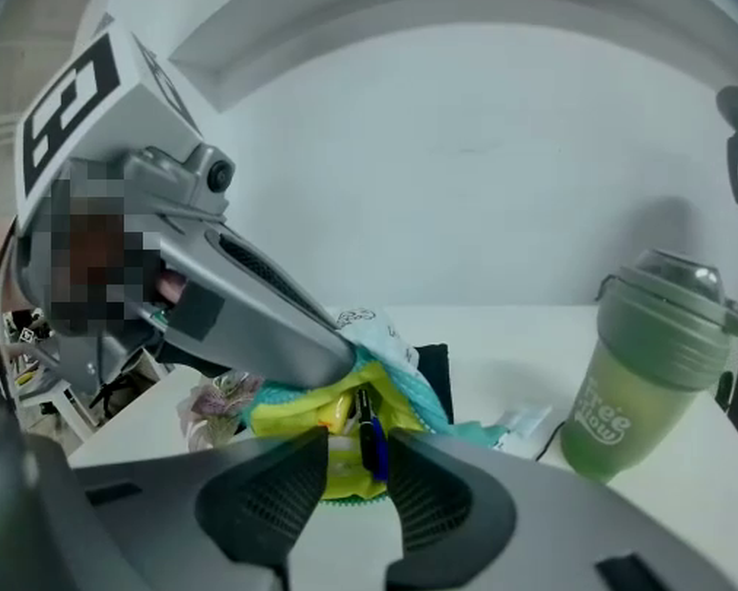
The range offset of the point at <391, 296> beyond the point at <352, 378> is 16.0 inches.
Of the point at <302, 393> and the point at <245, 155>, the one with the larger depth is the point at <245, 155>.
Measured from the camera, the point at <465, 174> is 15.1 inches away.
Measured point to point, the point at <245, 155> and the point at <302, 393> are 24.9 inches apart.
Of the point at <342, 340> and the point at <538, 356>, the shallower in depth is the point at <342, 340>.
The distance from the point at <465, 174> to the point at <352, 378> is 17.2 inches.
